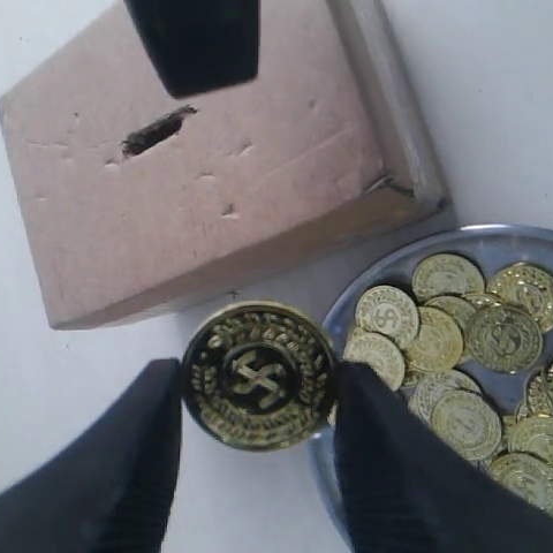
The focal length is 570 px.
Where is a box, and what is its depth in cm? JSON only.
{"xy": [273, 172], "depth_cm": 22.2}
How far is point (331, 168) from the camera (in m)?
0.209
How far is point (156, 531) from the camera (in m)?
0.096
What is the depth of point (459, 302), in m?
0.282
